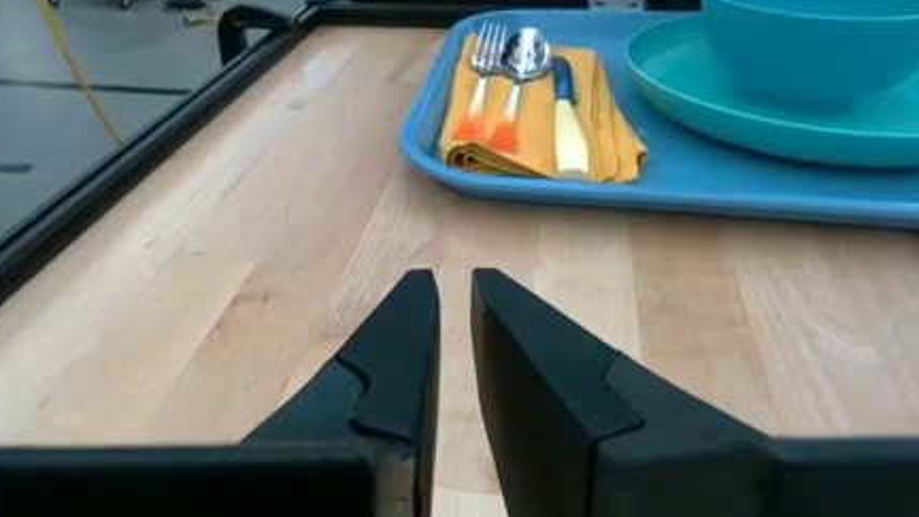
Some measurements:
* **range to the knife @ (573,143) from gripper tips:** 344 mm
* **fingertips → the bowl @ (824,32):** 394 mm
* **TCP advance needed to reach the yellow-orange napkin @ (615,143):** 320 mm
* **the yellow-orange napkin @ (615,143) side relative to gripper (left/right):** right
